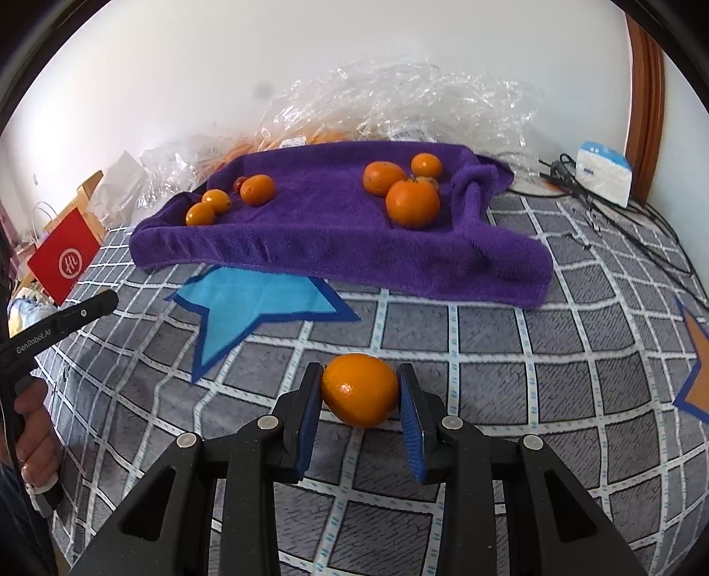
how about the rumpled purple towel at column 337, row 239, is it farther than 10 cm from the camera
yes
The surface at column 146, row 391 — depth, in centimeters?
The camera is 13.5 cm from the surface at column 146, row 391.
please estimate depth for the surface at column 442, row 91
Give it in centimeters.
29.0 cm.
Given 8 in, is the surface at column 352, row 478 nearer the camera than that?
yes
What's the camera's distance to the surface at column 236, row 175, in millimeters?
337 mm, roughly.
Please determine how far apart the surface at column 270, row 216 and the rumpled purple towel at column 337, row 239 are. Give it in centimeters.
roughly 12.7 cm
